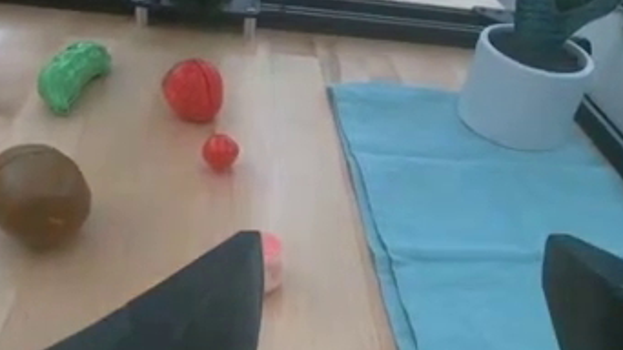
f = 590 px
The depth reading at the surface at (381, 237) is 38.0 cm.
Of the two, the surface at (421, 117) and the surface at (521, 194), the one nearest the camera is the surface at (521, 194).
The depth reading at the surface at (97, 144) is 42.6 cm.
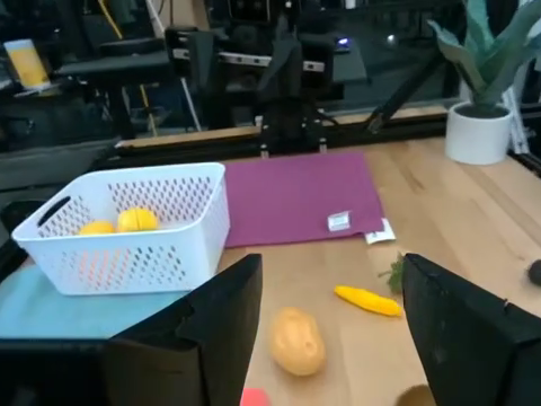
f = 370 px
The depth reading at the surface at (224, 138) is 71.9 cm.
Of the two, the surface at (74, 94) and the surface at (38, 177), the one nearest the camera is the surface at (74, 94).
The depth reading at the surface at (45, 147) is 339.6 cm.
